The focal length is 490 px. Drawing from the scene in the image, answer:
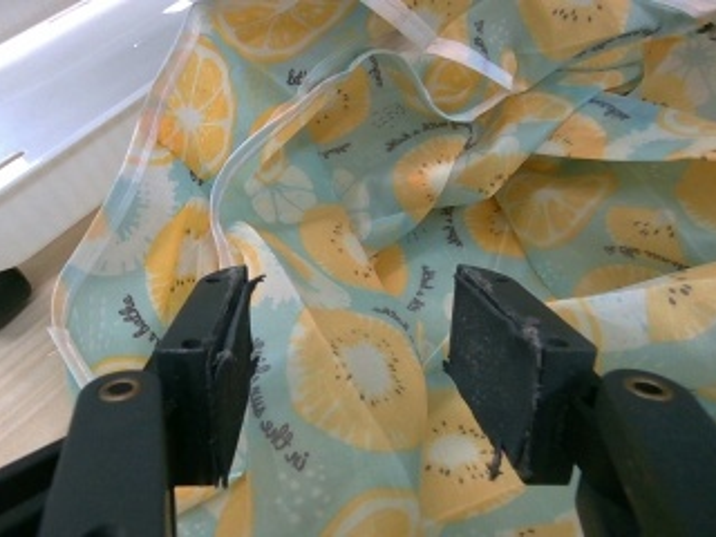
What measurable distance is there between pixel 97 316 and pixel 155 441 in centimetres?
10.5

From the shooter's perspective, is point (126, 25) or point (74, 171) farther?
point (126, 25)

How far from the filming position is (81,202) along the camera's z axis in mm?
204

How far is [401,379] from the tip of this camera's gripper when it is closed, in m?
0.03

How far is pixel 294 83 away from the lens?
0.557 feet

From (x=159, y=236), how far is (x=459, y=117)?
0.12 meters

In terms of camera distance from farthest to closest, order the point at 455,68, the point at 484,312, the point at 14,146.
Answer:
the point at 14,146, the point at 455,68, the point at 484,312

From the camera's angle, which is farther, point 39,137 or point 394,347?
point 39,137

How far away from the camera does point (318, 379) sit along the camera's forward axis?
0.12 m

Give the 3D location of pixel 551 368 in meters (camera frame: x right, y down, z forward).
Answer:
(0.028, 0.015, 0.074)

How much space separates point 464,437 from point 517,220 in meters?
0.10

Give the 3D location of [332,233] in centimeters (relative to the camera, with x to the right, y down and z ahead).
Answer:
(-1.0, -1.3, 18.3)

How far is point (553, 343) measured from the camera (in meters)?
0.08

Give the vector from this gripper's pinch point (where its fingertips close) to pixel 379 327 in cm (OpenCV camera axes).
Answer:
(0.7, 1.0, 3.1)

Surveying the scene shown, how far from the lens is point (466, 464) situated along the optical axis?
0.18m

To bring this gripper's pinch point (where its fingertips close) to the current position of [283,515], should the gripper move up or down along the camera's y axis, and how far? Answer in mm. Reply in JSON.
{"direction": "down", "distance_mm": 46}

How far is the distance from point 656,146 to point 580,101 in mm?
30

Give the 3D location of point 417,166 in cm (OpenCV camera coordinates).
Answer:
(2.3, -4.0, 19.2)

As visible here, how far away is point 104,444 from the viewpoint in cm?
5.3

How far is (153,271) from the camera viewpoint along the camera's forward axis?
0.495ft

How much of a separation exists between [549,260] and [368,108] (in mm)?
105

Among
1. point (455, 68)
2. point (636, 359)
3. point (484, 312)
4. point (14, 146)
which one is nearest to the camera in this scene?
point (484, 312)

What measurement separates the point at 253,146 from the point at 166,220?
0.124 ft

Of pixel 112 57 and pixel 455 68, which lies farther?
pixel 112 57

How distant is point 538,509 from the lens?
0.522 ft

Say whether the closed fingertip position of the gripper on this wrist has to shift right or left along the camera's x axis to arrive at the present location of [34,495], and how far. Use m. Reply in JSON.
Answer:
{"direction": "left", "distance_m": 0.040}

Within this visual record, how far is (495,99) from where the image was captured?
182 millimetres
